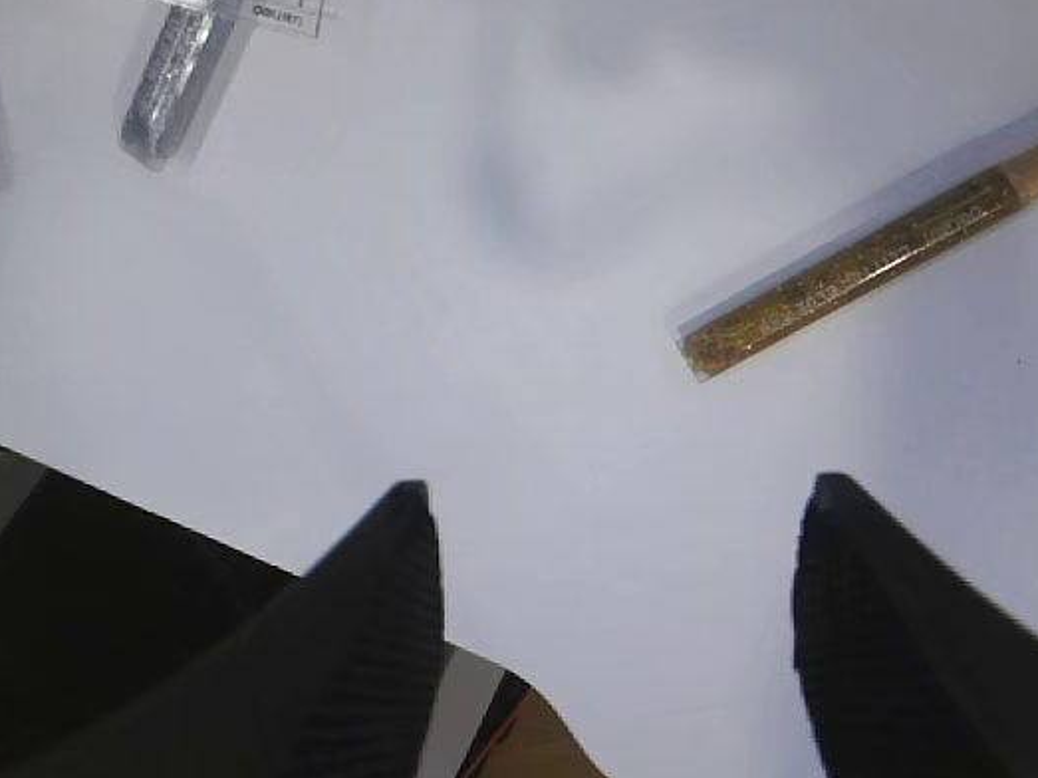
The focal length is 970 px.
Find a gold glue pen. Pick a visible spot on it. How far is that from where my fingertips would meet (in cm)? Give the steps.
Where the fingertips would meet: pixel (612, 503), depth ≈ 12.1 cm
Gold glue pen: pixel (963, 213), depth ≈ 25.8 cm
Ahead = object depth - fingertip depth = 25.8 - 12.1 = 13.7 cm
Right of the fingertips ≈ 9.1 cm
Down from the fingertips ≈ -4.8 cm
Straight-line distance = √(ahead² + right² + down²) = √(13.7² + 9.1² + (-4.8)²) = 17.1 cm
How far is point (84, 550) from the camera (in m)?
0.59
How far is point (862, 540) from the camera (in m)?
0.10
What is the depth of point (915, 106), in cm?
26.2
